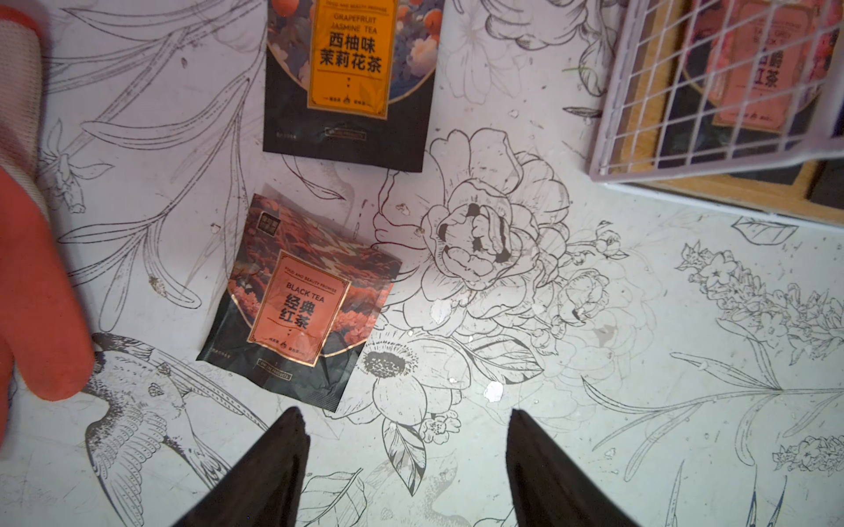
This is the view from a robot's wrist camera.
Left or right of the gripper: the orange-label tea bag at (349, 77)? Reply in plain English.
To line up with the orange-label tea bag at (349, 77), the gripper must shift left.
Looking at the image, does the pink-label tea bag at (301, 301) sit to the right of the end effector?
no
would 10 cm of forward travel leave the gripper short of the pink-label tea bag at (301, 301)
no
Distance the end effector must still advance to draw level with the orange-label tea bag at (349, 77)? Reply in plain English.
The gripper's remaining advance to be level with the orange-label tea bag at (349, 77) is 9.4 cm.
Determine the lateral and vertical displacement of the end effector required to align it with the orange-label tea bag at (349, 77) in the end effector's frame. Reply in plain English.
The alignment correction needed for the orange-label tea bag at (349, 77) in gripper coordinates is 2.7 cm left and 9.6 cm up.
